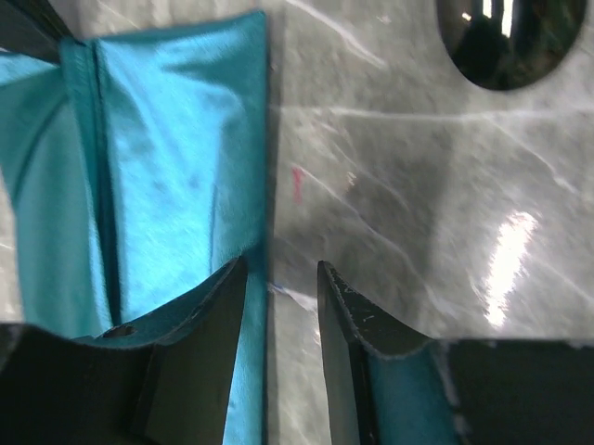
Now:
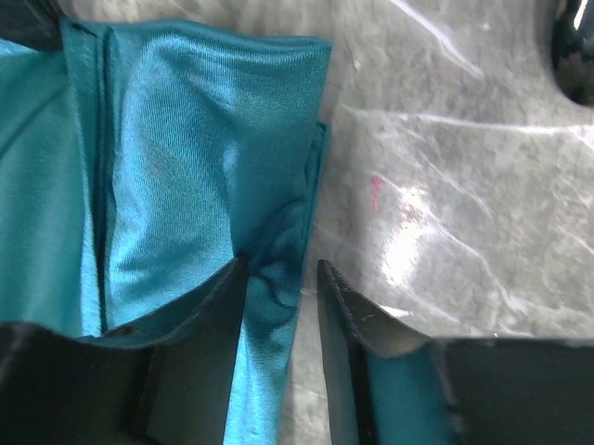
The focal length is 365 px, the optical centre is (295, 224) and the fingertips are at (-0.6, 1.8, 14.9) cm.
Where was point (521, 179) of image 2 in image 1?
[436, 169]
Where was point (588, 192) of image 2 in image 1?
[512, 183]
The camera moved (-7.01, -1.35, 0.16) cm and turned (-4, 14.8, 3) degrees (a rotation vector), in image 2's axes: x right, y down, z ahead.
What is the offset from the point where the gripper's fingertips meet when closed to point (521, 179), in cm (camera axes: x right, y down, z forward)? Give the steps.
Match in image 1: (436, 169)
Lens distortion: small
Without the rotation = (436, 169) rotated by (4, -14.8, -3) degrees = (333, 142)
Shift in x = 333 - 521 = -188 px
Pixels from centre = 333 - 295 = 38 px
Depth = (focal length × move right - pixels from centre × move ahead) / shift = (365 × (-7.01) - 38 × 0.16) / (-188) = (-2558.65 - 6.08) / (-188) = -2564.73 / (-188) = 13.6 cm
Right of the camera = (x - centre x) × depth / focal length = (521 - 295) × 13.6 / 365 = 8.4 cm
Down from the camera = (y - centre y) × depth / focal length = (179 - 224) × 13.6 / 365 = -1.7 cm
From the fingertips = (right, down, depth) - fingertips = (8.4, -1.7, 13.6) - (-0.6, 1.8, 14.9) = (9.0, -3.5, -1.3) cm
Between the fingers? no
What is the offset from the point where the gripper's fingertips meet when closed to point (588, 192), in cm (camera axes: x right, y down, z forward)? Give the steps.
Match in image 1: (512, 183)
Lens distortion: small
Without the rotation = (512, 183) rotated by (4, -14.8, -3) degrees = (398, 155)
Shift in x = 398 - 588 = -190 px
Pixels from centre = 398 - 295 = 103 px
Depth = (focal length × move right - pixels from centre × move ahead) / shift = (365 × (-7.01) - 103 × 0.16) / (-190) = (-2558.65 - 16.48) / (-190) = -2575.13 / (-190) = 13.6 cm
Right of the camera ≈ 11.1 cm
Down from the camera ≈ -1.2 cm
From the fingertips = (right, down, depth) - fingertips = (11.1, -1.2, 13.6) - (-0.6, 1.8, 14.9) = (11.7, -3.0, -1.3) cm
Between the fingers? no
